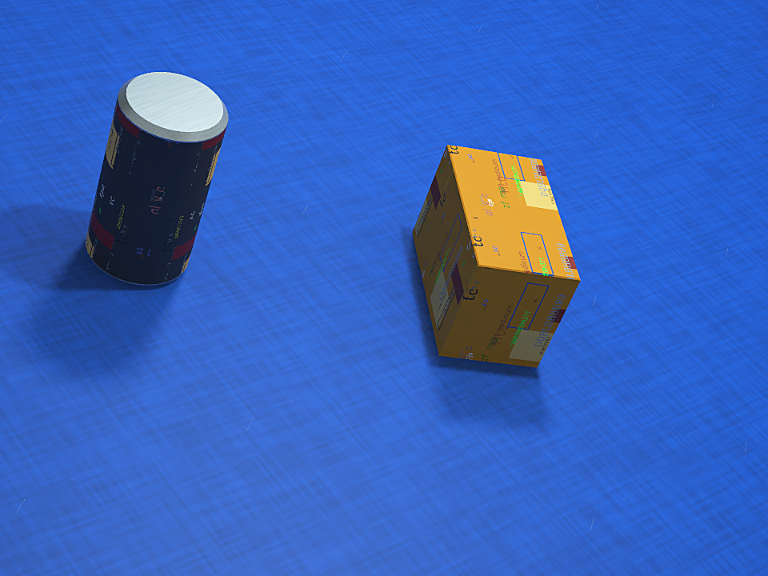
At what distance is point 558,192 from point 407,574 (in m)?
0.414

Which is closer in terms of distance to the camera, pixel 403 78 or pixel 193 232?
pixel 193 232

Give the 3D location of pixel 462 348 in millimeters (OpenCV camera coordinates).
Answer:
(51, 39, 1012)

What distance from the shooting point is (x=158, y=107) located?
917mm

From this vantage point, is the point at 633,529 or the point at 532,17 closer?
the point at 633,529

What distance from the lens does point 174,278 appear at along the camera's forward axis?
0.990m

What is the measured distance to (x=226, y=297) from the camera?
0.998 metres

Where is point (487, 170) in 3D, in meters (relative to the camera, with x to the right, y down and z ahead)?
(0.069, -0.078, 1.044)

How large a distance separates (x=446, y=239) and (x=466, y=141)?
0.651 ft

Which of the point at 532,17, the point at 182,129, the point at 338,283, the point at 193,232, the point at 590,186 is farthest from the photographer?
the point at 532,17

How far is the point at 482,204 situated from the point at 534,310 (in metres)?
0.077

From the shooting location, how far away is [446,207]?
1039mm

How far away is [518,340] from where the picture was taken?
1014mm

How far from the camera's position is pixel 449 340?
100.6 centimetres

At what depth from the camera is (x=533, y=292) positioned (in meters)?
0.986

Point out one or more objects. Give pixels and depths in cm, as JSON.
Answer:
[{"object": "box", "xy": [494, 258], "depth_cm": 97.4}]

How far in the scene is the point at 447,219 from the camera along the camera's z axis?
1.033 metres

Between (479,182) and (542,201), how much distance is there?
0.144 ft
